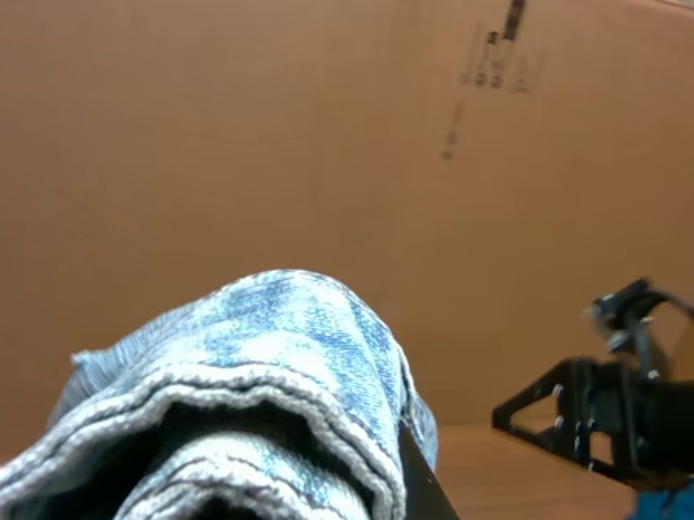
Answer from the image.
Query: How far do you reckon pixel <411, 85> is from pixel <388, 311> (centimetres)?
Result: 33.7cm
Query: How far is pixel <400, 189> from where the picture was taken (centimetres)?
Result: 68.1cm
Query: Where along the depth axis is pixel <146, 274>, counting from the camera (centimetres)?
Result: 64.4cm
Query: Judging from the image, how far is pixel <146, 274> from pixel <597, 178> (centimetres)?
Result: 66.3cm
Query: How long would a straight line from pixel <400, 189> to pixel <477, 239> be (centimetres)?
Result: 15.8cm
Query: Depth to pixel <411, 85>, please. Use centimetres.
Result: 61.5cm
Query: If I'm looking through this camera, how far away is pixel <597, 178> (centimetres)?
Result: 75.8cm
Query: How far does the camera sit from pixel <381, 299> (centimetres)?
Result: 76.4cm
